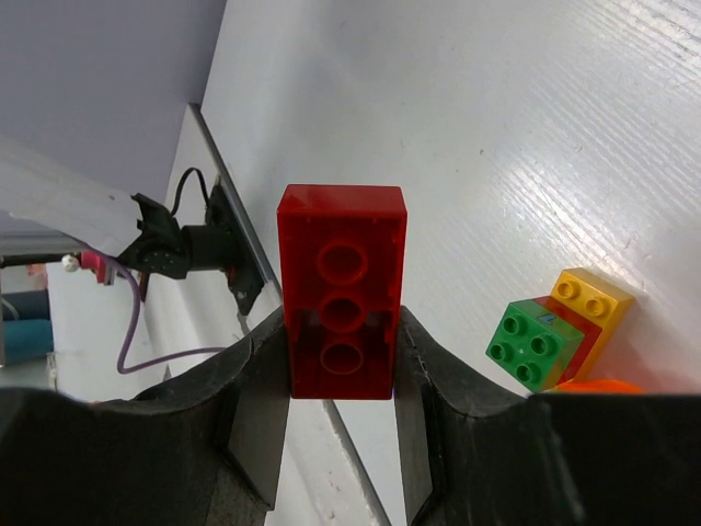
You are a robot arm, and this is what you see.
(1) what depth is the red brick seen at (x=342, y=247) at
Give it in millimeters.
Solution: Looks like 109 millimeters.
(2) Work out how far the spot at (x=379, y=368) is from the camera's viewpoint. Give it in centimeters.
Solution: The depth is 12.8 centimeters.
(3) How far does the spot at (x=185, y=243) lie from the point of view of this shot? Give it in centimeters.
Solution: Depth: 54.5 centimeters.
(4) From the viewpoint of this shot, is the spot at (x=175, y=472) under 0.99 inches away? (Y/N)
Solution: N
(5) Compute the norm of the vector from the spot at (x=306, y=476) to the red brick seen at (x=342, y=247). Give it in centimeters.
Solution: Estimated: 44.3 centimeters.
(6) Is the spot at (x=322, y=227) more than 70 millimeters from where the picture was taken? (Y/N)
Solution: Y
